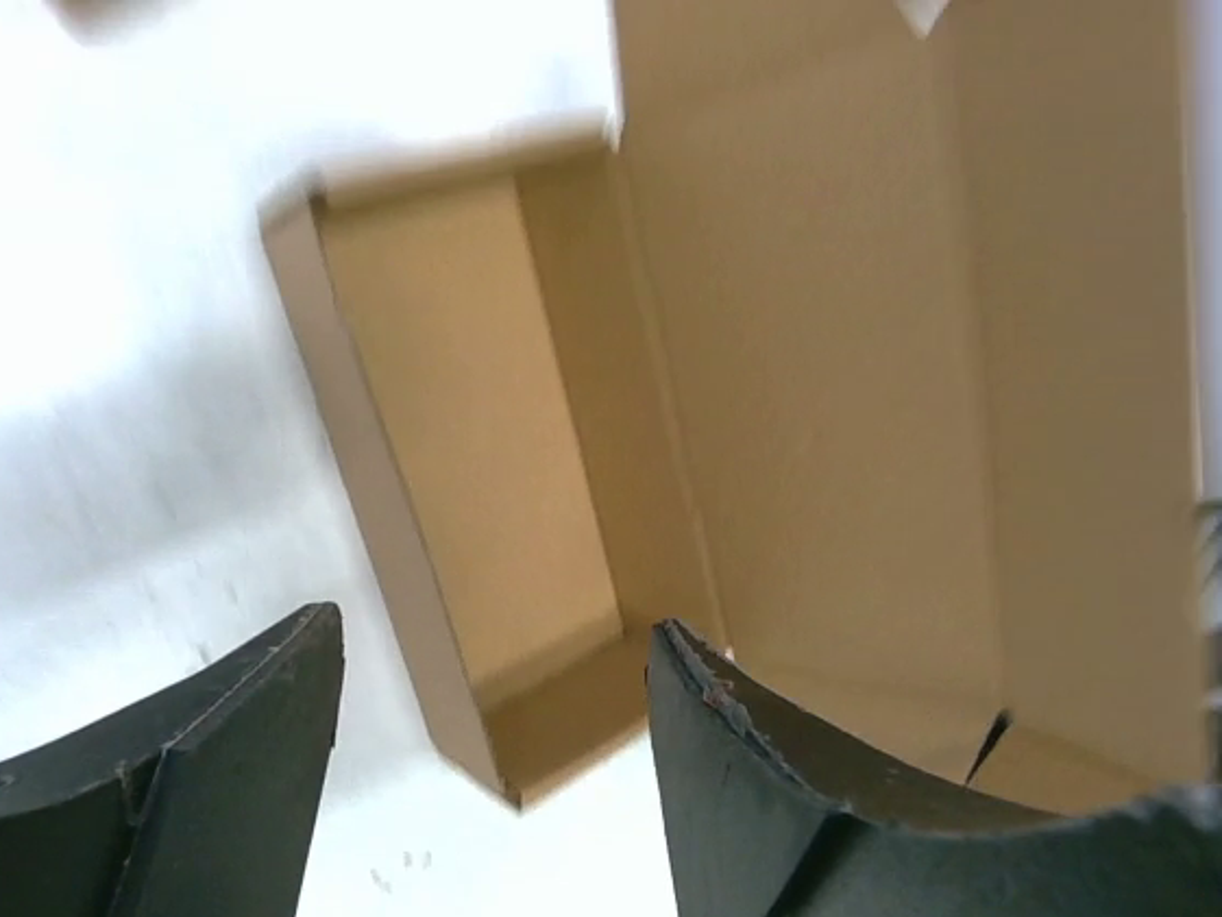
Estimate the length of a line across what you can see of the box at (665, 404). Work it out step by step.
True size: about 20.7 cm
Edge pixels: (321, 404), (1192, 404)
Size in pixels = 1192 - 321 = 871 px
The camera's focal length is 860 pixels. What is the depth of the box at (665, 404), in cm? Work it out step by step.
Depth = focal length * true size / size in pixels = 860 * 20.7 / 871 = 20.4 cm
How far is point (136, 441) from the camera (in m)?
0.231
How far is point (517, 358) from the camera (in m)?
0.294
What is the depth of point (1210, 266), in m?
0.153
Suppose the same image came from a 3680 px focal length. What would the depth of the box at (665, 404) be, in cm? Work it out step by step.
Depth = focal length * true size / size in pixels = 3680 * 20.7 / 871 = 87.5 cm
